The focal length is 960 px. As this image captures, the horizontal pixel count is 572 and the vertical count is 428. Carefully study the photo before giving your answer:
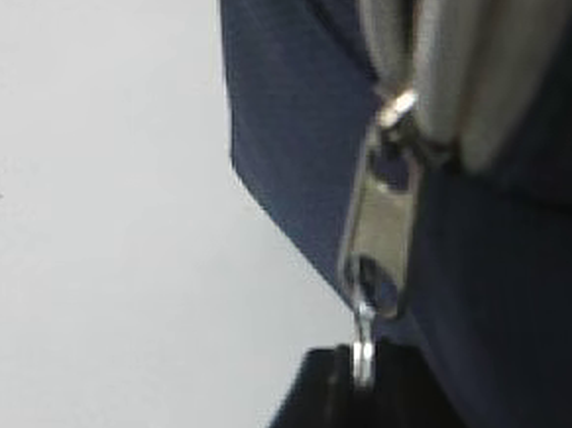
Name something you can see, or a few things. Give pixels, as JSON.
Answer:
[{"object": "metal zipper slider", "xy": [380, 228]}]

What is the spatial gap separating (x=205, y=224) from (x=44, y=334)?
0.133 ft

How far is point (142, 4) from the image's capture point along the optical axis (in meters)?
0.26

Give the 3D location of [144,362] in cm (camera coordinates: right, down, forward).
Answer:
(-2.8, 3.0, 19.9)

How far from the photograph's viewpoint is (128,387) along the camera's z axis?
19.6cm

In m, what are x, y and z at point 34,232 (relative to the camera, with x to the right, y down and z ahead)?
(-0.055, 0.004, 0.221)

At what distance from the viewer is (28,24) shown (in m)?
0.26

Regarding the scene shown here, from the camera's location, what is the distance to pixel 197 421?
7.50 inches

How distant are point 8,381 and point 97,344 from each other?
1.8 centimetres

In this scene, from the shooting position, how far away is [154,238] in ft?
0.71

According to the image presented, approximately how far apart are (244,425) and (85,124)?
89 mm

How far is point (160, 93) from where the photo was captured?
0.789 ft

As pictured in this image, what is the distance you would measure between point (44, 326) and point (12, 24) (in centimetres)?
9.3

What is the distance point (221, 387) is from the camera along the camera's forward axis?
0.635 feet

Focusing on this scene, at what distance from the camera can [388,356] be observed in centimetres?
11.4
